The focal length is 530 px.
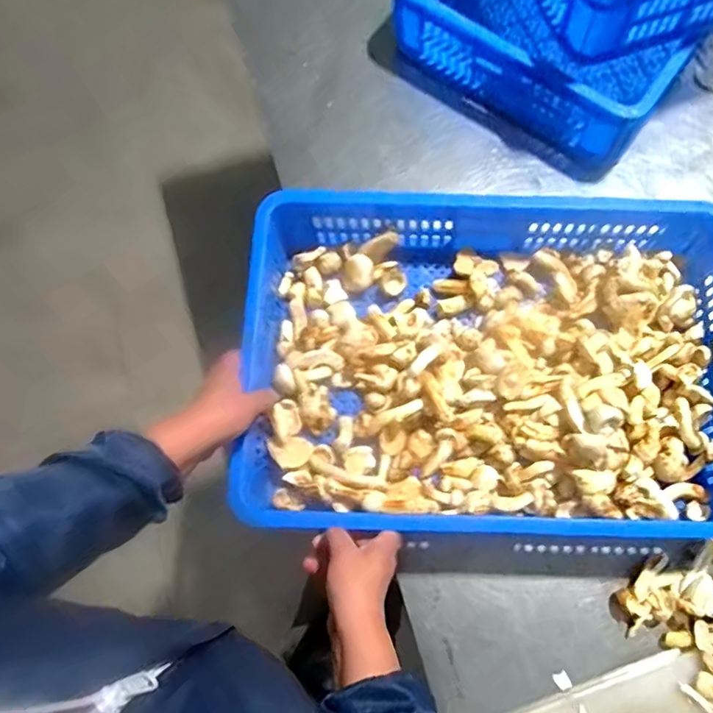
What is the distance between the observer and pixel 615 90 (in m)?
0.860

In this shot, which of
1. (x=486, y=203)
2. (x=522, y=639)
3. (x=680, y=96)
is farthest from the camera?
(x=680, y=96)

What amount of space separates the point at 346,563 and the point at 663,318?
518mm

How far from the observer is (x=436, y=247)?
0.762 metres

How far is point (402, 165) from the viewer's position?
0.834 meters

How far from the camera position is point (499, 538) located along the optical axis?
624 millimetres

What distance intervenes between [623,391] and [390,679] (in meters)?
0.452

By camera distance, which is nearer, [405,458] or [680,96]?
[405,458]

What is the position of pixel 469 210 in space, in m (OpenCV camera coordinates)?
(0.148, -0.182, 0.701)

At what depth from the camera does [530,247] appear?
74.1 centimetres

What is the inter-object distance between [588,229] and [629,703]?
586 millimetres

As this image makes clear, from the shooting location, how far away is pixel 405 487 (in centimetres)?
63.9

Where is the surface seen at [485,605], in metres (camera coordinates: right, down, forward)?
(0.157, 0.304, 0.600)

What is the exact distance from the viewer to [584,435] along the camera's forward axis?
22.82 inches

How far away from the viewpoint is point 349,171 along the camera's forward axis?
85.1cm

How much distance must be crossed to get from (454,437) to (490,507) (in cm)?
9.5

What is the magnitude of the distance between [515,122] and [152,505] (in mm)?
765

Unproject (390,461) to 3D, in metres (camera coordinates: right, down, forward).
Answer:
(0.045, 0.134, 0.653)

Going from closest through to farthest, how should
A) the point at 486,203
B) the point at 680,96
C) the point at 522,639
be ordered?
1. the point at 522,639
2. the point at 486,203
3. the point at 680,96

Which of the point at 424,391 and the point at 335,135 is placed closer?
the point at 424,391

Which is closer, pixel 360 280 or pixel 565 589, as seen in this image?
pixel 565 589

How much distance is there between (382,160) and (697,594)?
726 mm

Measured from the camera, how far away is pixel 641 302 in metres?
0.652
